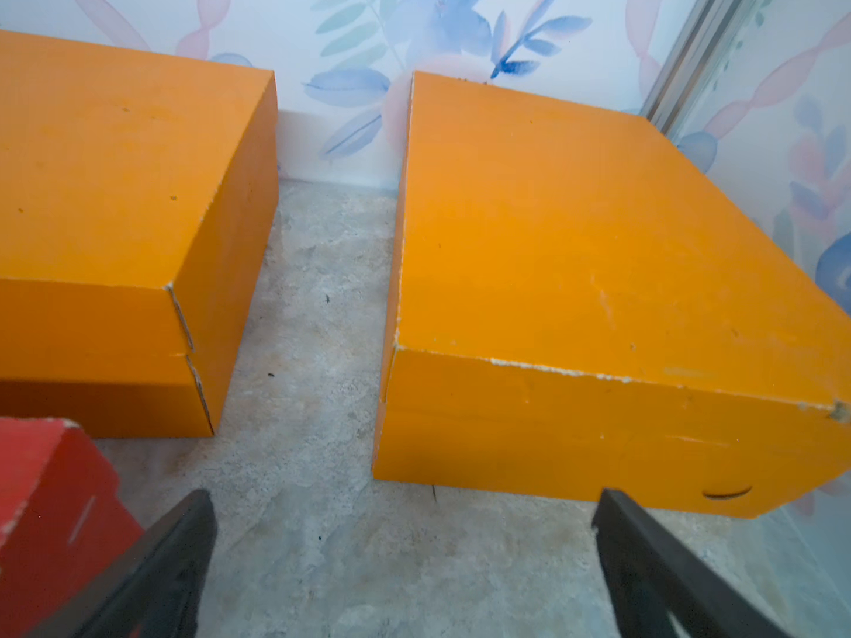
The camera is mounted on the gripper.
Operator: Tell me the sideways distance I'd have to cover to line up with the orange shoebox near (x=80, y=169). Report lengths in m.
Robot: It comes to 0.173 m left.
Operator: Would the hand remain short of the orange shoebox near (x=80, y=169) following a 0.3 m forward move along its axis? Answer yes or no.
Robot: no
